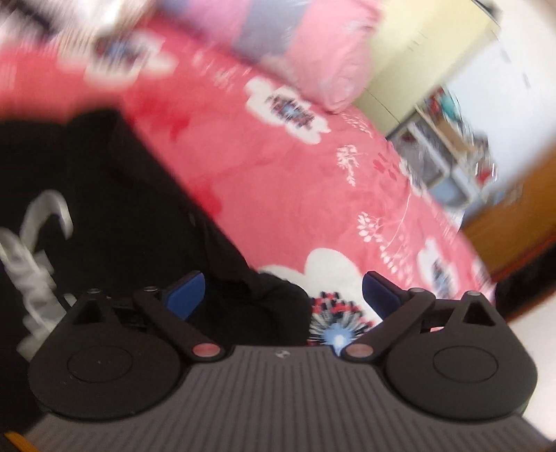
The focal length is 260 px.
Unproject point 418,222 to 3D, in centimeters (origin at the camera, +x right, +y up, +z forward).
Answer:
(37.1, -2.0, 64.5)

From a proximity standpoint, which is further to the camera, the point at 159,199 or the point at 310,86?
the point at 310,86

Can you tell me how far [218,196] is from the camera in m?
0.311

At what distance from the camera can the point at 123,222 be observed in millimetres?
214

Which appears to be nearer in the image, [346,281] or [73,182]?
[73,182]

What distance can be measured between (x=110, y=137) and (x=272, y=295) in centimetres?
25.9

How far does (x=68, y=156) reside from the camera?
0.203 m

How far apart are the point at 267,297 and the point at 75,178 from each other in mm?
231

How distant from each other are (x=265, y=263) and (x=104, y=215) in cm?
18.2

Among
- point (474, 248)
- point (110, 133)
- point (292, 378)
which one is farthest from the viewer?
point (474, 248)

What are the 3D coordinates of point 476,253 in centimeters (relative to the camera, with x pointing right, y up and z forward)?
(164.7, -33.2, 174.8)

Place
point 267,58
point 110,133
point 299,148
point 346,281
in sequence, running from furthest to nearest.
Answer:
1. point 267,58
2. point 299,148
3. point 346,281
4. point 110,133

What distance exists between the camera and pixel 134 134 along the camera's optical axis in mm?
274

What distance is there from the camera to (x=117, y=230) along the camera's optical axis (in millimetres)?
205

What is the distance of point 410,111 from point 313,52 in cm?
144.5

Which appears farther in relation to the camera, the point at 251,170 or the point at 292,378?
the point at 251,170

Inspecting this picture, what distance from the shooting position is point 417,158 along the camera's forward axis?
152.4 centimetres

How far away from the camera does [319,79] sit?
617 millimetres

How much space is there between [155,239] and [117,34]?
48.3 centimetres

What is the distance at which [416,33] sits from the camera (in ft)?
4.449

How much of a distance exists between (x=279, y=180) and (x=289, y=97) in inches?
14.01

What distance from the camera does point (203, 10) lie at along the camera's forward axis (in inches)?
19.30

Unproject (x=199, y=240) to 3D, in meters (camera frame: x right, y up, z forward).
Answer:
(-0.083, -0.025, 0.249)
